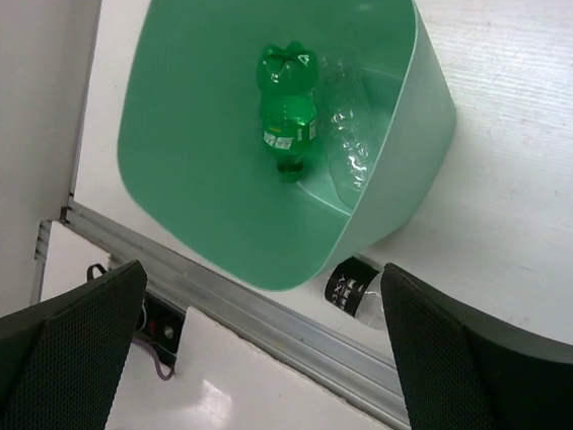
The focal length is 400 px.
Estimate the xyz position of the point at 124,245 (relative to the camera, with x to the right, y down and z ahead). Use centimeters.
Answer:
(-29.5, 5.6, 71.3)

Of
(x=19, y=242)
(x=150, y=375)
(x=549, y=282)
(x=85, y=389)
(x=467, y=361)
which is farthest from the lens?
(x=19, y=242)

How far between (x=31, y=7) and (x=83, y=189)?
322 millimetres

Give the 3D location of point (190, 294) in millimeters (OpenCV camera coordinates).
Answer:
(-156, 129, 638)

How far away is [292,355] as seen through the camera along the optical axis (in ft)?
1.795

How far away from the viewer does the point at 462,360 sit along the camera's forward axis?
0.271 ft

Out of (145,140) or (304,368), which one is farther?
(304,368)

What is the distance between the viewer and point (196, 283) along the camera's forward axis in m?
0.630

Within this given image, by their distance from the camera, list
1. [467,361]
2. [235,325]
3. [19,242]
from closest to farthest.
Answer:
[467,361] → [235,325] → [19,242]

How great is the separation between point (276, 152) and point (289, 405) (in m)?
0.349

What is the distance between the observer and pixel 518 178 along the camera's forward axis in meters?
0.402

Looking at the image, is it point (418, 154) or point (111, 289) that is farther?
point (418, 154)

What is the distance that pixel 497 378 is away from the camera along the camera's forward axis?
2.73 inches

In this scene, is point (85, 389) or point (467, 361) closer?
point (467, 361)

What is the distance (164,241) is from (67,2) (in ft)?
1.580

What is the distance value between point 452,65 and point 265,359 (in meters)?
0.443

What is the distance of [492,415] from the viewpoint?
0.071m

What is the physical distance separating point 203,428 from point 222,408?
0.208 feet

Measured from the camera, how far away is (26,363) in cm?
7.9

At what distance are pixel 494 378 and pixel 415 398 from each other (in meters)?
0.047

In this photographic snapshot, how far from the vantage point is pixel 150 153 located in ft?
1.087

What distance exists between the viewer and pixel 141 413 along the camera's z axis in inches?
27.96

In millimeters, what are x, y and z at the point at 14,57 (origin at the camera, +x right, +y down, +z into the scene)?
(-473, -274, 680)
